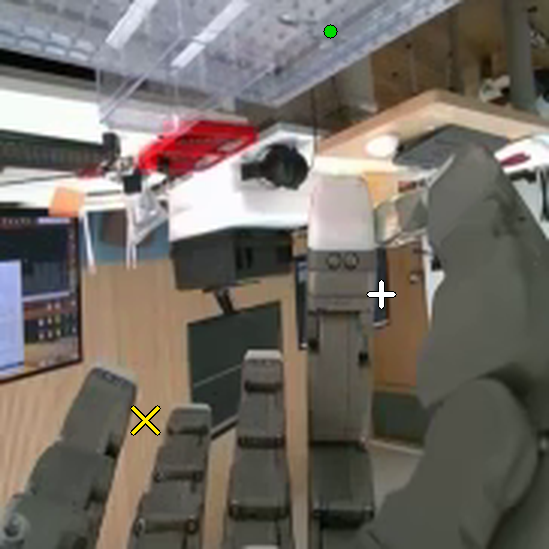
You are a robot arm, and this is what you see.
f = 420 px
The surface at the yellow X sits 3.00 metres from the camera.
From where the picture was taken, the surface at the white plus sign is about 2.16 metres away.
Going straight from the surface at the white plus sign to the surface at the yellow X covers 1.85 metres.
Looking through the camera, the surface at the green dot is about 0.49 metres away.
